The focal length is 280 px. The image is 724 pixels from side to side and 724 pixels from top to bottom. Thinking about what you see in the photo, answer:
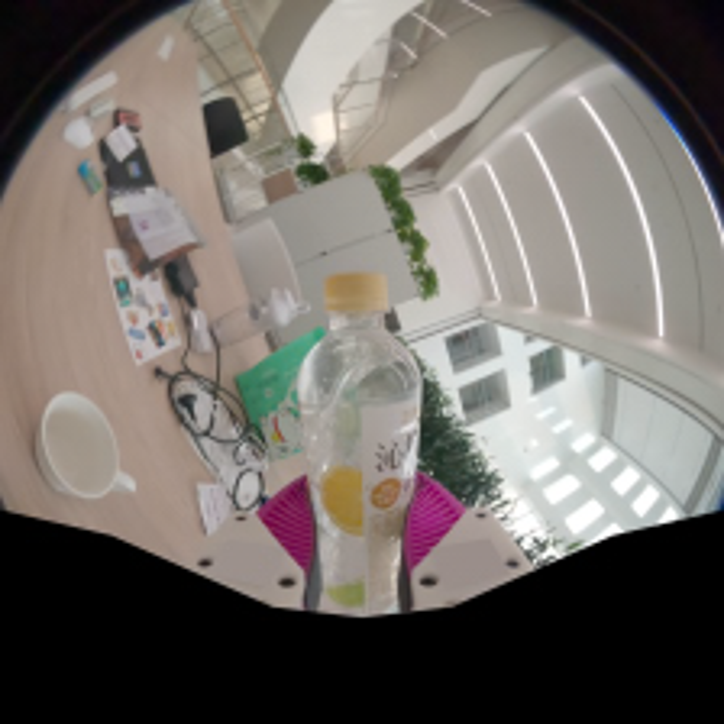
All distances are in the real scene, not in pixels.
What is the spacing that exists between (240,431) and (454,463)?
111.24 inches

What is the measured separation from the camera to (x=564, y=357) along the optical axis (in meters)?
5.448

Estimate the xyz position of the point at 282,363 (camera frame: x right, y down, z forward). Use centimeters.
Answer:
(-18.3, 0.7, 63.7)

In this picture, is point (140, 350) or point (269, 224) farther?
point (269, 224)

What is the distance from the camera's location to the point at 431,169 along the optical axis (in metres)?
6.840

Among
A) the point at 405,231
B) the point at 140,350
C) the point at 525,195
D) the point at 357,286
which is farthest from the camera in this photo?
the point at 525,195

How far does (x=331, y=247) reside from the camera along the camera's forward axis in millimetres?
2756

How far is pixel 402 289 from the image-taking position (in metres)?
2.937

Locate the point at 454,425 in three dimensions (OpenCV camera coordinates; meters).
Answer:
(1.209, 0.844, 3.523)

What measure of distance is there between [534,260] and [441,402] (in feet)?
13.531

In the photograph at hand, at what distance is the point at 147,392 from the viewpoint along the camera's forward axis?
0.336 meters

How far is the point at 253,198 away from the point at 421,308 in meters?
5.554

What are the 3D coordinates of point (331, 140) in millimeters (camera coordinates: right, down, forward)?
(-662, -4743, 4682)

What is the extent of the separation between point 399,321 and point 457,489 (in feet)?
18.306

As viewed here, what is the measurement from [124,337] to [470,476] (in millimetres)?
3012

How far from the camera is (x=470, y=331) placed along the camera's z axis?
23.596ft

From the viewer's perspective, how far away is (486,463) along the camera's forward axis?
8.864ft

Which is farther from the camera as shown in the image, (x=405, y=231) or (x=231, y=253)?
(x=405, y=231)

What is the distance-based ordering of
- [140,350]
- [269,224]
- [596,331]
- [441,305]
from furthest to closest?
1. [441,305]
2. [596,331]
3. [269,224]
4. [140,350]

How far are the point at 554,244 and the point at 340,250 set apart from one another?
183.07 inches

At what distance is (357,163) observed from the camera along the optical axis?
5.712 metres

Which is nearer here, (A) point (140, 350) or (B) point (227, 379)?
(A) point (140, 350)

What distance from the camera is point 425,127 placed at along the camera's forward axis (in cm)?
440.2
